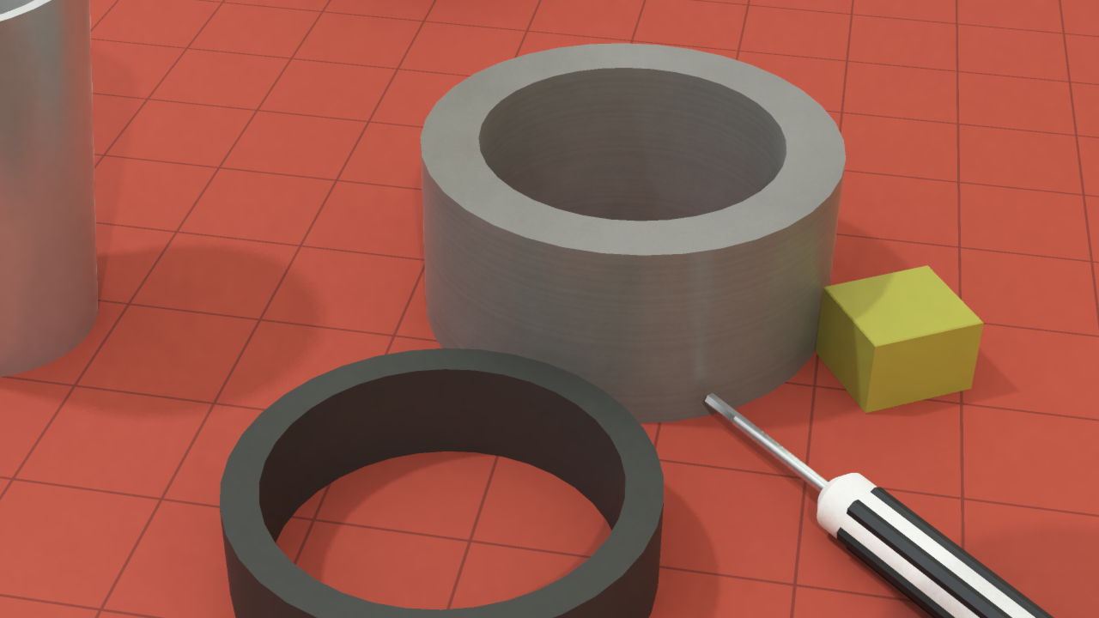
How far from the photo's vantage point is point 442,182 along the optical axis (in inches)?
16.52

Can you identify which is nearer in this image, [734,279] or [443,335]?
[734,279]

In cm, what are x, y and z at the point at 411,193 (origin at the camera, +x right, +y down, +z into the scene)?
(-3.9, -3.3, 50.7)

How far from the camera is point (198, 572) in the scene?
1.243 feet

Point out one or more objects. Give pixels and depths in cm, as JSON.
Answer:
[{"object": "block", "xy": [898, 338], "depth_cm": 41.7}]

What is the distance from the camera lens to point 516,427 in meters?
0.405

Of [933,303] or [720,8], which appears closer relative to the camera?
[933,303]

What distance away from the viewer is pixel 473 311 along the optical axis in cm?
42.4

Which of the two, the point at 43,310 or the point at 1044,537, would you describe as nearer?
the point at 1044,537

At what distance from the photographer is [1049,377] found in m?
0.440

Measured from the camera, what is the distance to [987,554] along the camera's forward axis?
0.387 m

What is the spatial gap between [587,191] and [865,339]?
10.3cm

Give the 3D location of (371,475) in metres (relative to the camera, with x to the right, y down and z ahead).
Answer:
(-0.041, 0.038, 0.406)

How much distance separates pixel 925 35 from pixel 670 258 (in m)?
0.236

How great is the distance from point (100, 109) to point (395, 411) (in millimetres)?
195

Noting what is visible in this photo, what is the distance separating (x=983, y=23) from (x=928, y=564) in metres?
0.290

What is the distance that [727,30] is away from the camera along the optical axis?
1.954 feet

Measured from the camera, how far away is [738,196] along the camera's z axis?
18.64 inches
